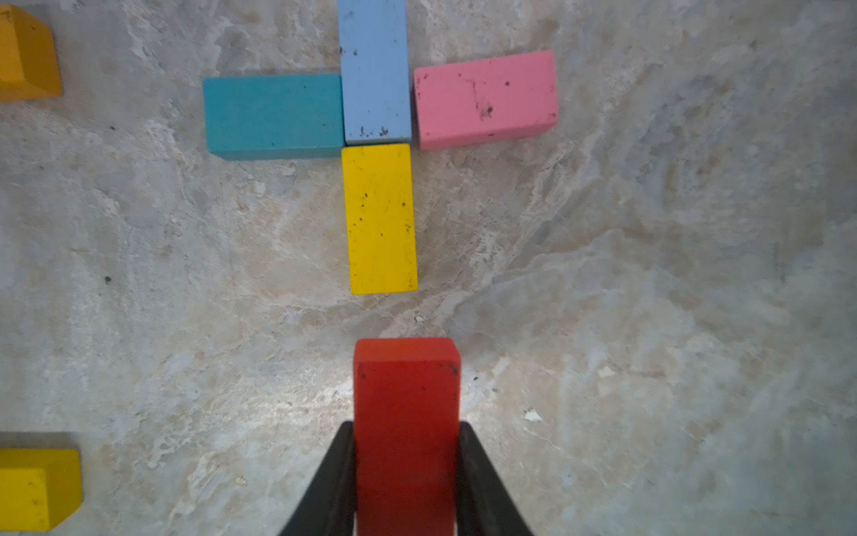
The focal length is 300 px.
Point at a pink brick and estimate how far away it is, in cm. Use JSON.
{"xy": [484, 100], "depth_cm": 13.0}
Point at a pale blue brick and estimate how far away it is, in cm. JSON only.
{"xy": [374, 69], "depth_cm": 12.9}
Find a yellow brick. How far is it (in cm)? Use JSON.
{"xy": [381, 218], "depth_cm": 13.2}
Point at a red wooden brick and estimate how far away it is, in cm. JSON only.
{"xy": [405, 386], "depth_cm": 8.1}
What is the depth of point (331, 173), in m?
0.145
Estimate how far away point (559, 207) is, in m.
0.148
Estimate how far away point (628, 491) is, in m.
0.156
